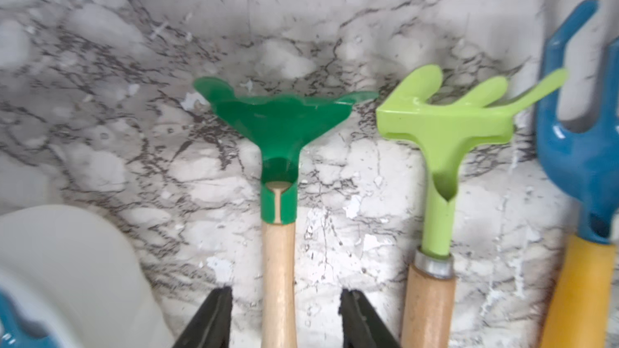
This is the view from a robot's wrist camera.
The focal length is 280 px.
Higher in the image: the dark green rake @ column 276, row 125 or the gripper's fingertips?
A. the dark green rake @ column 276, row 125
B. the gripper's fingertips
A
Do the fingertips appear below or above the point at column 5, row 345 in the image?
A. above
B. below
A
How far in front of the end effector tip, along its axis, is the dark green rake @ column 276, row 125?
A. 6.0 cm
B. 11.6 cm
A
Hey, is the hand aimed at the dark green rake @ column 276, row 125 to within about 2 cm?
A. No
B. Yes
A
